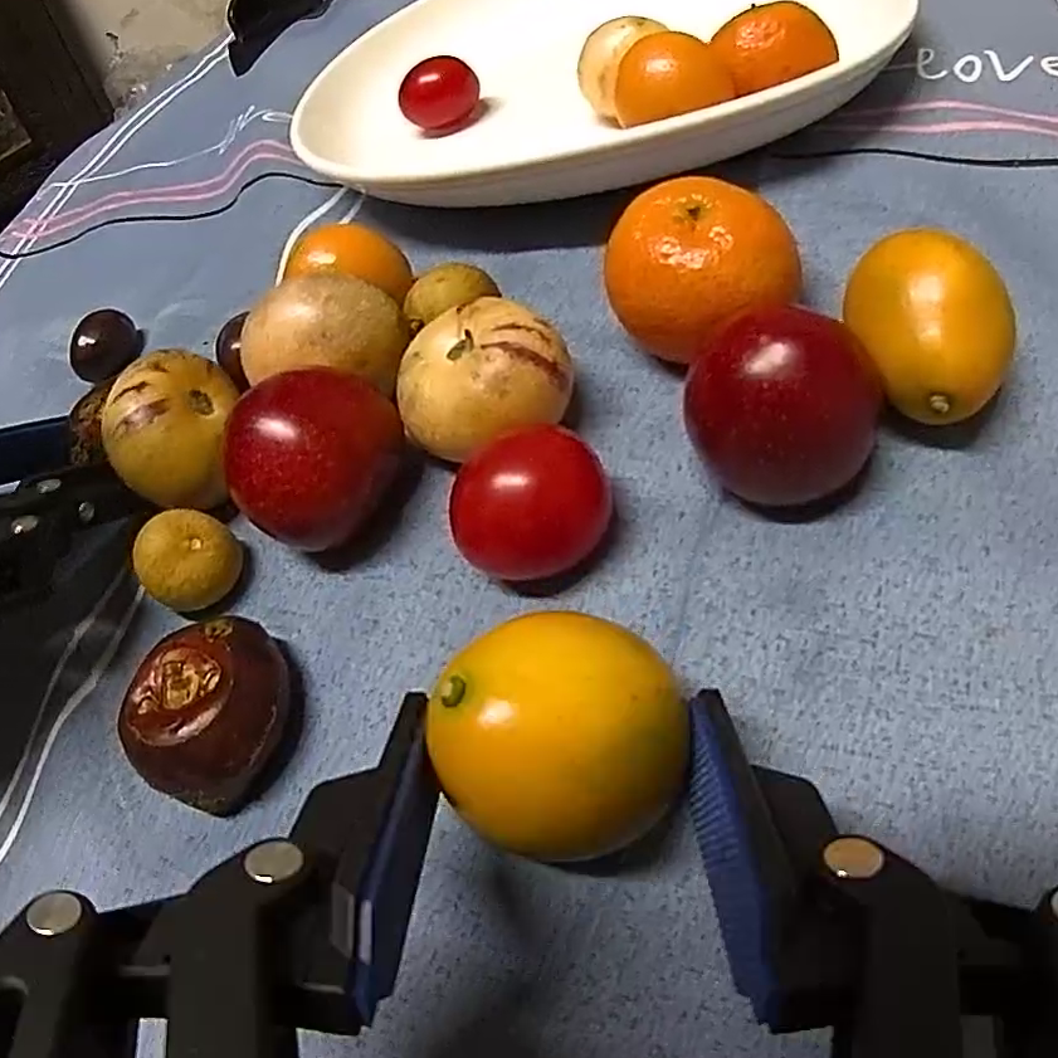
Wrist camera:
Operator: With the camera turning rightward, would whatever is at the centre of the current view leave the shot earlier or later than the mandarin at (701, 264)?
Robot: earlier
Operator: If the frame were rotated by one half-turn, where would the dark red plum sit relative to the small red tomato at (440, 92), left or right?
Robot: left
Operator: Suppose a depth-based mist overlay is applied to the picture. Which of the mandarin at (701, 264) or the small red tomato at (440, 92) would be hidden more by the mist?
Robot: the small red tomato
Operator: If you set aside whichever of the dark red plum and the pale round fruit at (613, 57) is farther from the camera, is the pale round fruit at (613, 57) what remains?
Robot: no
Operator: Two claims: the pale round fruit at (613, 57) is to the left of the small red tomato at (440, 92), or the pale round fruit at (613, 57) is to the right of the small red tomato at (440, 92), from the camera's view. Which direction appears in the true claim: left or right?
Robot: right
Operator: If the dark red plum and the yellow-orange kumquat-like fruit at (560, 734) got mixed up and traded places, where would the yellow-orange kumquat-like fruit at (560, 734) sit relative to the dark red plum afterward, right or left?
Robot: right
